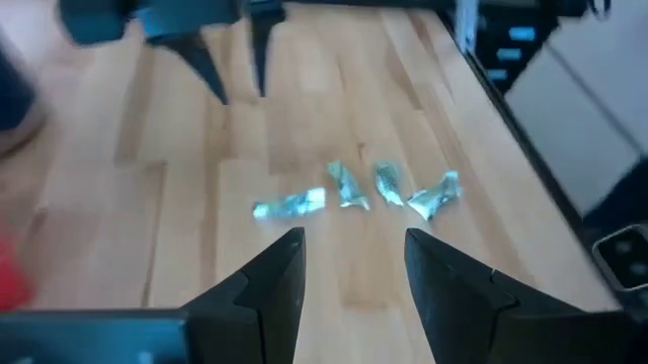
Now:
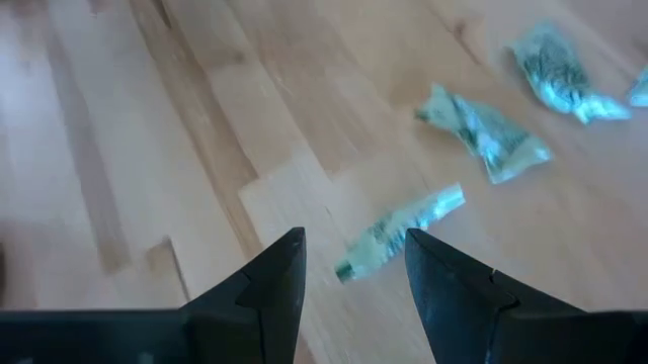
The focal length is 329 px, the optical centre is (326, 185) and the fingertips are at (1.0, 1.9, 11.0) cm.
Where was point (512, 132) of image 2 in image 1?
[358, 192]
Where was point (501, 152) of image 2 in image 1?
[350, 196]
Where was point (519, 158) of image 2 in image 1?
[355, 201]
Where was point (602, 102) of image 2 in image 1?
[396, 195]
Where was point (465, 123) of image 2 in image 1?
[341, 178]
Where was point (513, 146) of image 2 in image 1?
[356, 196]
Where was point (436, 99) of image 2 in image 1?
[334, 163]
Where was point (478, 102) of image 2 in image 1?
[352, 175]
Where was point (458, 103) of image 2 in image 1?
[342, 169]
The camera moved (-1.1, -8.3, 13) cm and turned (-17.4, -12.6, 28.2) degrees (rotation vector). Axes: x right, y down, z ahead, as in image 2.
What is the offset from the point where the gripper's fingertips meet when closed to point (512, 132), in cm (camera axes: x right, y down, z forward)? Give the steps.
In image 1: (358, 192)
Lens distortion: small
Corrected for the turn = (358, 192) rotated by (17.4, 12.6, -28.2) degrees = (408, 54)
Shift in x = 408 - 512 = -104 px
Pixels from centre = 408 - 326 = 82 px
Depth = (focal length * move right - pixels from centre * move ahead) / shift = (329 * (-1.1) - 82 * 13) / (-104) = (-361.9 - 1066) / (-104) = -1427.9 / (-104) = 13.7 cm
Right of the camera = (x - centre x) * depth / focal length = (512 - 326) * 13.7 / 329 = 7.7 cm
Down from the camera = (y - centre y) * depth / focal length = (132 - 185) * 13.7 / 329 = -2.2 cm
Offset = (right, down, depth) - fingertips = (7.7, -2.2, 13.7) - (1.0, 1.9, 11.0) = (6.7, -4.1, 2.7) cm
Between the fingers? no
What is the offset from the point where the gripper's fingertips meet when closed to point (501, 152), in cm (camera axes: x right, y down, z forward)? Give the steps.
In image 1: (350, 196)
Lens distortion: small
Corrected for the turn = (350, 196) rotated by (17.4, 12.6, -28.2) degrees = (402, 63)
Shift in x = 402 - 501 = -99 px
Pixels from centre = 402 - 326 = 76 px
Depth = (focal length * move right - pixels from centre * move ahead) / shift = (329 * (-1.1) - 76 * 13) / (-99) = (-361.9 - 988) / (-99) = -1349.9 / (-99) = 13.6 cm
Right of the camera = (x - centre x) * depth / focal length = (501 - 326) * 13.6 / 329 = 7.2 cm
Down from the camera = (y - centre y) * depth / focal length = (152 - 185) * 13.6 / 329 = -1.4 cm
Offset = (right, down, depth) - fingertips = (7.2, -1.4, 13.6) - (1.0, 1.9, 11.0) = (6.2, -3.3, 2.6) cm
Between the fingers? no
